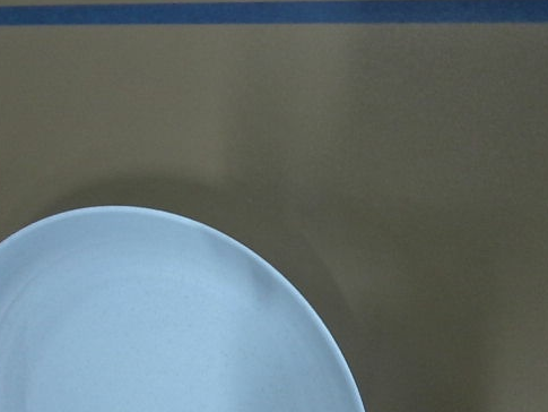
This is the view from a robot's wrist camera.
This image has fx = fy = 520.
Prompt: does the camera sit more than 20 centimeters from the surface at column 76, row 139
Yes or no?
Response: Yes.

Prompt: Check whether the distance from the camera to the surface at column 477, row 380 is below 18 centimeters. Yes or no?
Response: No.

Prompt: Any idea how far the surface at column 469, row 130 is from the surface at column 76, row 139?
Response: 19.1 centimeters.

